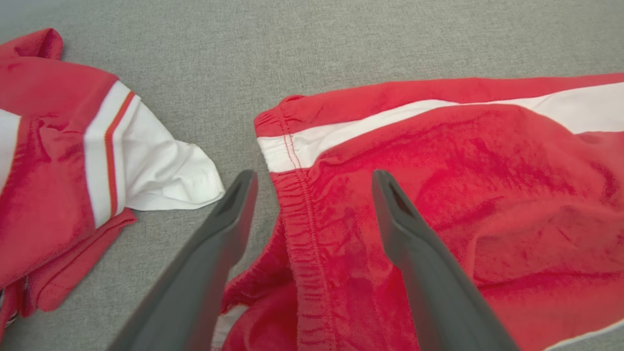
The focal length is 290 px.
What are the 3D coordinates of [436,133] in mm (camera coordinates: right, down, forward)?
(73, -25, 168)

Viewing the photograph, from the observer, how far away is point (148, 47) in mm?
234

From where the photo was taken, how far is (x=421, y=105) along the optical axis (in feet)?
0.56

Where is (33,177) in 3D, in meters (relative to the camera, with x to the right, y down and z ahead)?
(-0.158, 0.002, 0.154)

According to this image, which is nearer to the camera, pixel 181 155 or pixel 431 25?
pixel 181 155

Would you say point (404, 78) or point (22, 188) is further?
point (404, 78)

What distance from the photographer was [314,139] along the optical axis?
0.16m

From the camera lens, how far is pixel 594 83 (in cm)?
21.1

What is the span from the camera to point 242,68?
22.3 cm

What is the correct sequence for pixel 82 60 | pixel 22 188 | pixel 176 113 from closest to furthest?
pixel 22 188 < pixel 176 113 < pixel 82 60

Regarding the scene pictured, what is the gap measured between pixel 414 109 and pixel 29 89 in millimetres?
249

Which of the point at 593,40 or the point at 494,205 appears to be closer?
the point at 494,205

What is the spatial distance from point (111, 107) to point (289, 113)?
0.344ft

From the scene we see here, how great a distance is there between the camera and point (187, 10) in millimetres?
252

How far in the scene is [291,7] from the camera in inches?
9.81

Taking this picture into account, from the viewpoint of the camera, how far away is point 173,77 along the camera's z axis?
221 mm

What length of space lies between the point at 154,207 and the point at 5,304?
9.5 cm

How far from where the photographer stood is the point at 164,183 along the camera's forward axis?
0.578 ft

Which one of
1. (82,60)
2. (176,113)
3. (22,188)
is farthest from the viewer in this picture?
(82,60)

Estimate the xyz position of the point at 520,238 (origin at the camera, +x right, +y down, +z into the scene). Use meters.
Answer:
(0.108, 0.033, 0.150)

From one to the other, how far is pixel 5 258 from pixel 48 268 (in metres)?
0.02

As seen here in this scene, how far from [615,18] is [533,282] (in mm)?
277

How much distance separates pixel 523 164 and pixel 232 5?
259 mm
